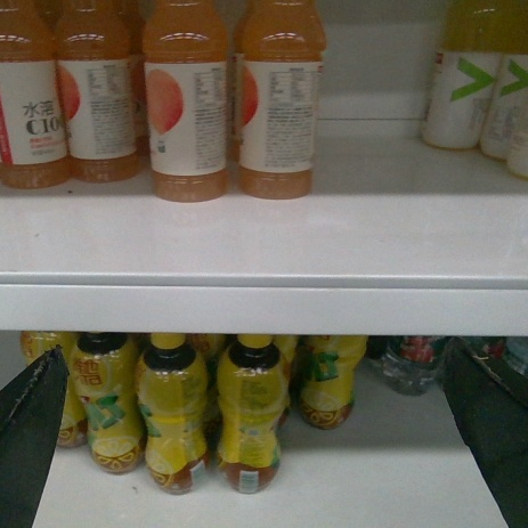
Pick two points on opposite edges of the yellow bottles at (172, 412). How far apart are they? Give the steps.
True size ~ 6.0 cm
Edges: (142, 413), (206, 412)
Size in the image = sqrt((206 - 142)**2 + (413 - 412)**2) = 64 px
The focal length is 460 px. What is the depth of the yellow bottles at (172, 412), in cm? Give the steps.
Distance from the camera = focal length * true size / size in the image = 460 * 6.0 / 64 = 43.1 cm
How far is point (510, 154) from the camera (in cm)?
42.4
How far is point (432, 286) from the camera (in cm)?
27.7
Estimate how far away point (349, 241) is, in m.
0.316
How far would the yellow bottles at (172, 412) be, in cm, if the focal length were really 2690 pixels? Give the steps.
Distance from the camera = focal length * true size / size in the image = 2690 * 6.0 / 64 = 252.2 cm
